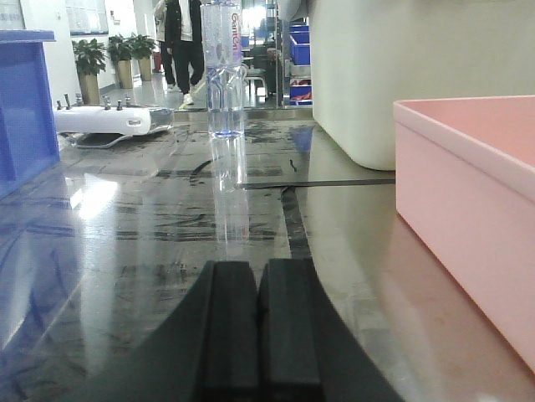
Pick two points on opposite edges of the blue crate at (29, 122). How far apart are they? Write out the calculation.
True span ≈ 16.1 cm
Opposite edges: (29, 31), (29, 179)
Apparent span = 179 - 31 = 148 px
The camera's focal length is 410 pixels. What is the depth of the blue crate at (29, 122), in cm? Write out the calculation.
Distance = focal length · true span / apparent span = 410 · 16.1 / 148 = 44.6 cm
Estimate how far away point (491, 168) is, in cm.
21.8
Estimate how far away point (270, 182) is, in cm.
46.4
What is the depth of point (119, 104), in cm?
61.0
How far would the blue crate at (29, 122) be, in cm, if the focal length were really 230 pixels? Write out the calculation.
Distance = focal length · true span / apparent span = 230 · 16.1 / 148 = 25.0 cm
